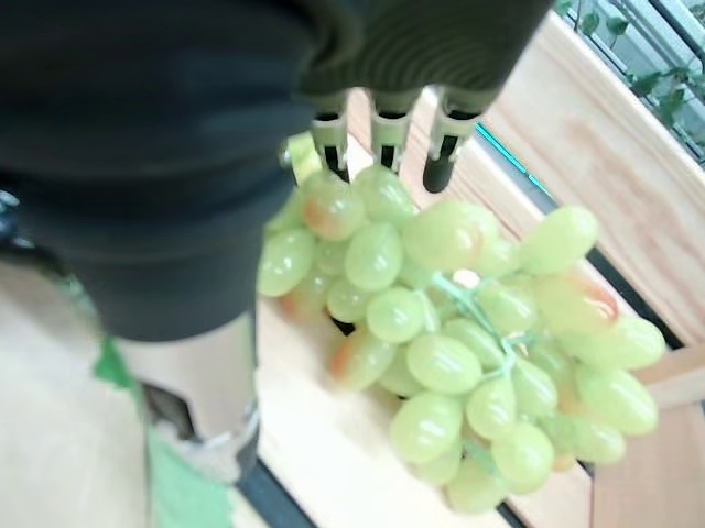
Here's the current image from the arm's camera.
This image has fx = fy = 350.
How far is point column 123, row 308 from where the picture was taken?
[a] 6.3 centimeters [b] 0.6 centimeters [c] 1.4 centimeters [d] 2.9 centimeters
a
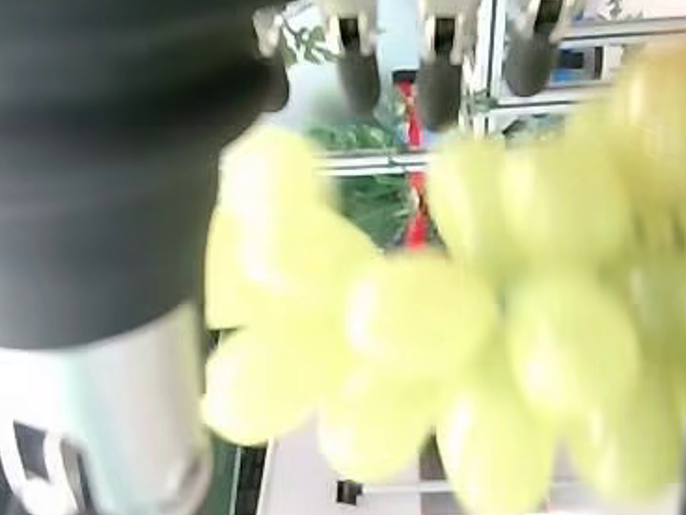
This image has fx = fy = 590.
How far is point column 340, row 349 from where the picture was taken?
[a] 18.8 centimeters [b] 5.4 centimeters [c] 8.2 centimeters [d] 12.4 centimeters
d
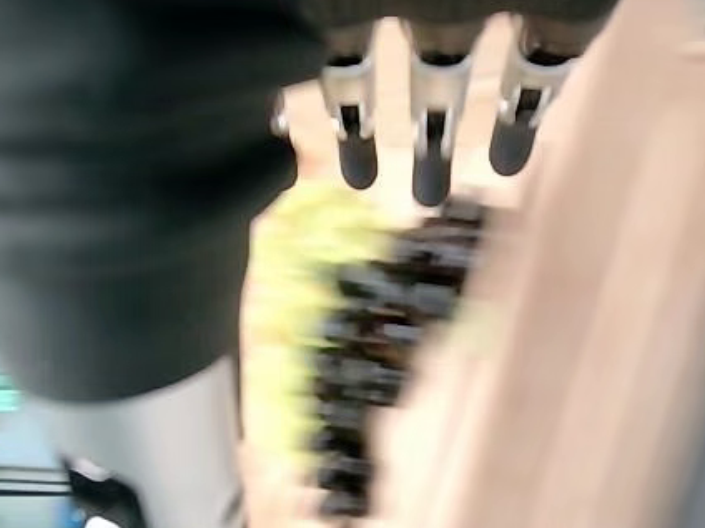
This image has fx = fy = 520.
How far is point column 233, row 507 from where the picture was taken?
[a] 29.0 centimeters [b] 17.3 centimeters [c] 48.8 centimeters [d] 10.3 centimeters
d
